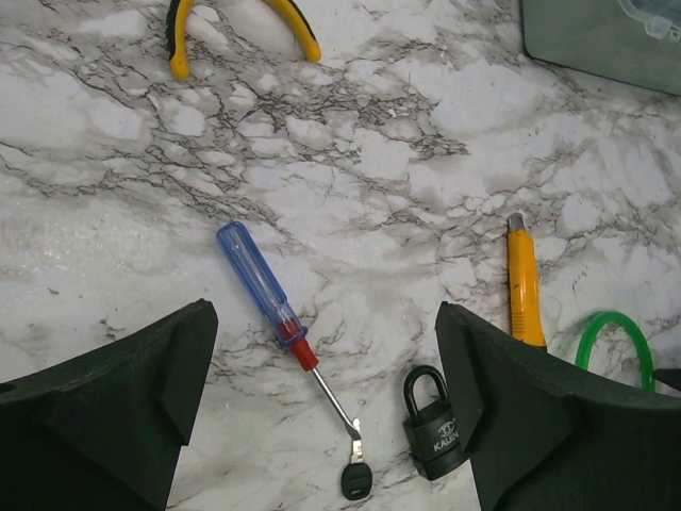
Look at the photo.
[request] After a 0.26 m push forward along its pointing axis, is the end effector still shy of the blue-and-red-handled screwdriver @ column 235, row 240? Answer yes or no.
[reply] no
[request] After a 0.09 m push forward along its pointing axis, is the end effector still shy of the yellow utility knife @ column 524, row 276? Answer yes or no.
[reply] yes
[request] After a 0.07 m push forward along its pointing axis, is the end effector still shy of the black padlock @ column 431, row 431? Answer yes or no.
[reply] no
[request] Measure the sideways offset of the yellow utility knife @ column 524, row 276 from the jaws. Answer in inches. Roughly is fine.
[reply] 7 right
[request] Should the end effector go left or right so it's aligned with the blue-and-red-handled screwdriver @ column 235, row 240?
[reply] left
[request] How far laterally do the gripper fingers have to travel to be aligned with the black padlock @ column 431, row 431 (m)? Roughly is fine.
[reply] 0.08 right
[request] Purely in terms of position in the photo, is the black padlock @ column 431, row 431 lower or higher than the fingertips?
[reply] lower
